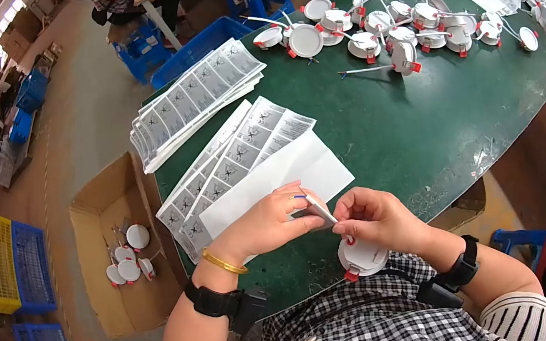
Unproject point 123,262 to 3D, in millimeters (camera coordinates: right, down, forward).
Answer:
(-450, 283, 640)

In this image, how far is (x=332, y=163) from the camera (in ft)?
1.397

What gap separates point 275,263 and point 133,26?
1837mm

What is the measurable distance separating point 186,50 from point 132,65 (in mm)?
876

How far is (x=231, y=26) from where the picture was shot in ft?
4.159

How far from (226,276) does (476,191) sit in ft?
3.343

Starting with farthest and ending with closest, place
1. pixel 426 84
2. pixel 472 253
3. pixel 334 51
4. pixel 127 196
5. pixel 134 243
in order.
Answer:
pixel 127 196
pixel 134 243
pixel 334 51
pixel 426 84
pixel 472 253

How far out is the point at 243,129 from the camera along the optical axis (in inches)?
19.11

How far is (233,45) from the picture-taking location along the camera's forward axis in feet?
1.813

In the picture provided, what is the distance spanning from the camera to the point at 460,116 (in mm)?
393

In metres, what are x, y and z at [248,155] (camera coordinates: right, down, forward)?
(-0.046, -0.028, 0.474)

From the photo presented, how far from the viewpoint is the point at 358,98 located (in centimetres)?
46.2

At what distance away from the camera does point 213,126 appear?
498 millimetres

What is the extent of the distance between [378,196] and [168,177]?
0.409 m

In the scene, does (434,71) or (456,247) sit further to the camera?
(434,71)

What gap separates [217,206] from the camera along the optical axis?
1.449 feet

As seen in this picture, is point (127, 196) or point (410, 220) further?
point (127, 196)

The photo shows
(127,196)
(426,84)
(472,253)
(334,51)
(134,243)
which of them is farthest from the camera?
(127,196)

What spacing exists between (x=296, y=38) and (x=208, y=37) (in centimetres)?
101.9

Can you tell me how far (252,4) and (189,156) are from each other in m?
1.271

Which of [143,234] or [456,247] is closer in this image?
[456,247]

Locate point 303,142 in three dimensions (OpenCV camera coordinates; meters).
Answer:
(0.054, -0.050, 0.449)

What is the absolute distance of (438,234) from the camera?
267 mm
